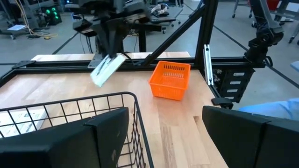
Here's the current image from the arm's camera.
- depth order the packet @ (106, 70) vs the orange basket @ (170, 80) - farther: the orange basket
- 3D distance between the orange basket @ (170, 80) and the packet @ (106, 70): 27.5cm
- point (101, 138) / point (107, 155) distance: 1.2cm
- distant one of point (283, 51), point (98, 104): point (283, 51)
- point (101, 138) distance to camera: 6.5cm
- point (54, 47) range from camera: 292.7cm
